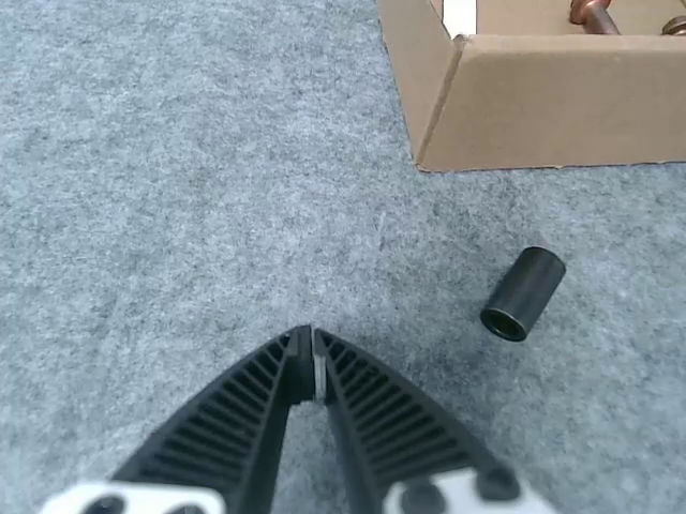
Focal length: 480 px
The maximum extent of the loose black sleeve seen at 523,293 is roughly 3.8 cm.
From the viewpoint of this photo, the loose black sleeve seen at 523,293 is 17.6 cm away.
